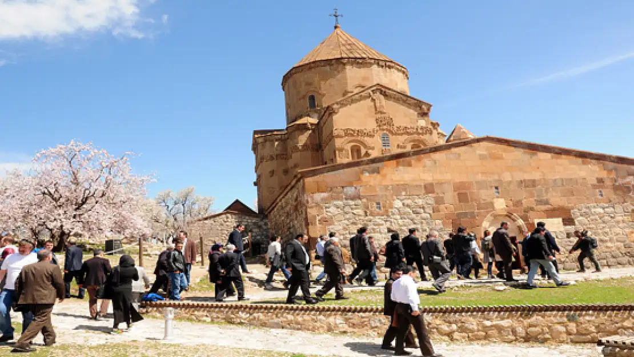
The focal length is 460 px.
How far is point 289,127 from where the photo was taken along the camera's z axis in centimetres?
2884

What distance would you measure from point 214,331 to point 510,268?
756cm

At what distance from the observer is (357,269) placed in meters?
11.7

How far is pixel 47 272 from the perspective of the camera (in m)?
7.02

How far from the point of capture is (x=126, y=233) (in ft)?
81.5

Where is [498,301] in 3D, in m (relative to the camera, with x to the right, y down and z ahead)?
(3.80, 2.58, 9.63)

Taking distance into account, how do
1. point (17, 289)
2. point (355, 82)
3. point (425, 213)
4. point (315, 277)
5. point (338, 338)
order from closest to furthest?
point (17, 289), point (338, 338), point (315, 277), point (425, 213), point (355, 82)

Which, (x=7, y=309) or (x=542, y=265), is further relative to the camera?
(x=542, y=265)

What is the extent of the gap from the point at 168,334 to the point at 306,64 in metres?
23.6

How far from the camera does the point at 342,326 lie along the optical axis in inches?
354

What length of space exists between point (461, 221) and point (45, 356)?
14.0m

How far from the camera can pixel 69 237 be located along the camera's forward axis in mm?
24484

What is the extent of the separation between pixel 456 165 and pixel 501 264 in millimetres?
5496

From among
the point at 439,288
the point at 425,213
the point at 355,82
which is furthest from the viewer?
the point at 355,82

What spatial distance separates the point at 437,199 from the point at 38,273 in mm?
13404

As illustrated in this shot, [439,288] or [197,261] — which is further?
[197,261]

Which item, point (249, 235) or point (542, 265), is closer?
point (542, 265)

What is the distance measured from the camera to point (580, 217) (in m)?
17.5

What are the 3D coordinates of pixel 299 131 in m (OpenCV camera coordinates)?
(-1.10, -2.86, 28.22)

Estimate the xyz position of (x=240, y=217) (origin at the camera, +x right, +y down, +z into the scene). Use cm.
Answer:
(-463, 236, 2805)

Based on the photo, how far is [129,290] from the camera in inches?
331

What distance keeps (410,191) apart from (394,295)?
10102 mm

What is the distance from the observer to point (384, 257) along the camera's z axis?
52.9 ft
